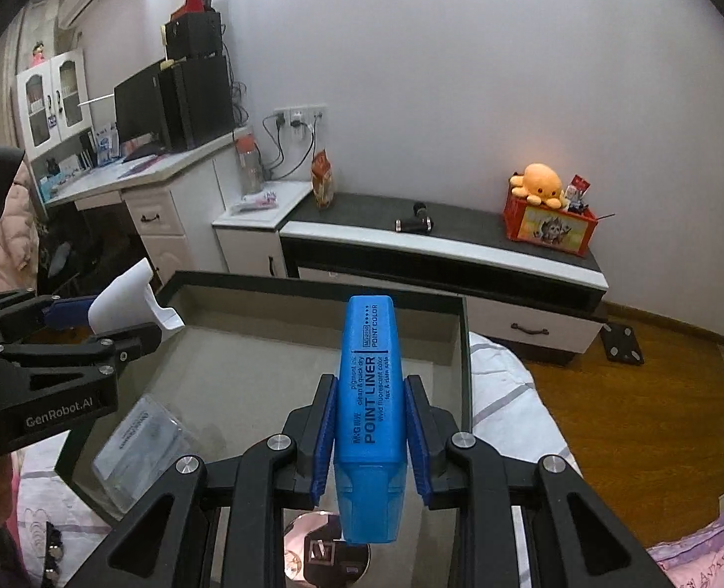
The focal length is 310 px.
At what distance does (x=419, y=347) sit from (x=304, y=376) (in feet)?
0.333

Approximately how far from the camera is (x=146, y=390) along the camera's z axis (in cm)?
22.3

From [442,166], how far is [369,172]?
297mm

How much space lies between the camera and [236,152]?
112.7cm

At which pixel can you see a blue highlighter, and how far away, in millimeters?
(368,415), 95 millimeters

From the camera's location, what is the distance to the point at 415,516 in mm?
158

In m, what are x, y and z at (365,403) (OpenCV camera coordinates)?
(0.001, 0.036, 0.098)

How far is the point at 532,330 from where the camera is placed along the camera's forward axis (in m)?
0.988

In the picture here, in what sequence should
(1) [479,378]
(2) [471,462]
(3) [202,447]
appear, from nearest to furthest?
1. (2) [471,462]
2. (3) [202,447]
3. (1) [479,378]

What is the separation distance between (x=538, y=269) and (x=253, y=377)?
912mm

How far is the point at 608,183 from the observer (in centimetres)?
88.9

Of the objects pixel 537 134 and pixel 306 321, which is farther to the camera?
pixel 537 134

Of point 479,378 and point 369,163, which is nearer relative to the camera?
point 479,378

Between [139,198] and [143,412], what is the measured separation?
105.7cm

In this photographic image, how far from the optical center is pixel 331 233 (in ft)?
3.335

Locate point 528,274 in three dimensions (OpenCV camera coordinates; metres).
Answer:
(0.535, -0.067, 0.883)

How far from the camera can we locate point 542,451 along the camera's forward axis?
0.181 m

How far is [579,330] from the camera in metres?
0.915
